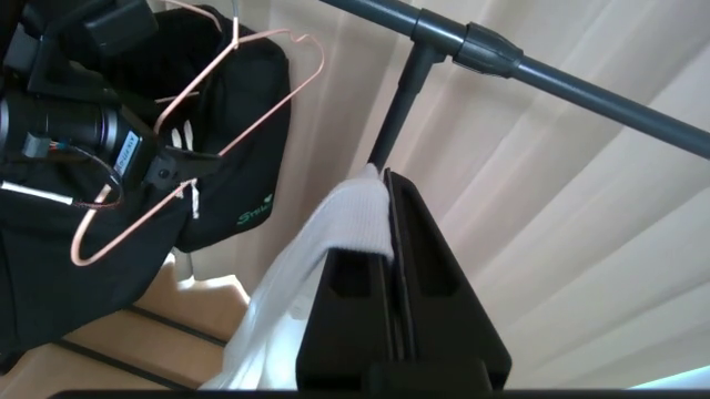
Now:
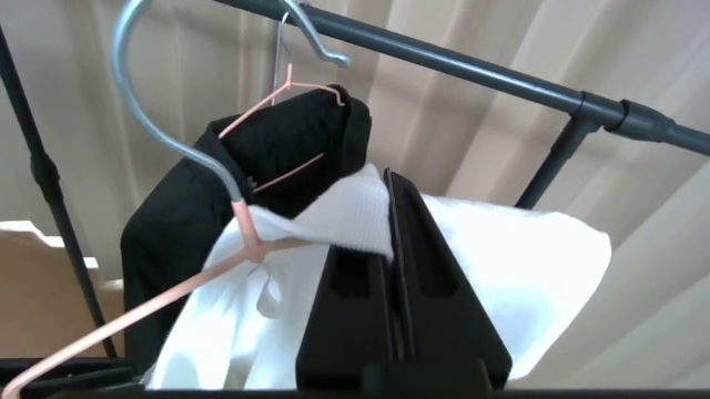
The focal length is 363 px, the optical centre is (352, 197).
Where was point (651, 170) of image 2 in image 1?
[570, 125]
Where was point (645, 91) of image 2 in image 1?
[562, 32]
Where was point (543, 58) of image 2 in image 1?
out of view
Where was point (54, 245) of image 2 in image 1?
out of view
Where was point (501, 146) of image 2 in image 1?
hidden
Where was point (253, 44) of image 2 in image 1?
out of view
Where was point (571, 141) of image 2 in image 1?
[416, 73]
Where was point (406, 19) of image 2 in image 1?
out of view
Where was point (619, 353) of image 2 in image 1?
[541, 315]
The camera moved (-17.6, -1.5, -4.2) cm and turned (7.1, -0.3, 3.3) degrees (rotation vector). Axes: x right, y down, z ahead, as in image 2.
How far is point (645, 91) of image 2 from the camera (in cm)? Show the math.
Same point in image 1: (562, 32)
Lens distortion: small
With the camera's turn undone = (562, 32) rotated by (-7.1, 0.3, -3.3) degrees = (546, 72)
Disparity in x = 546 - 645 = -99 px
Pixels from centre = 546 - 352 = 194 px
Depth = (focal length * move right - pixels from centre * move ahead) / disparity = (363 * (-17.6) - 194 * (-4.2)) / (-99) = (-6388.8 - (-814.8)) / (-99) = -5574 / (-99) = 56.3 cm
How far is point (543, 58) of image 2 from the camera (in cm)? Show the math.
Same point in image 1: out of view, so can't triangulate
Depth ~ 56.5 cm
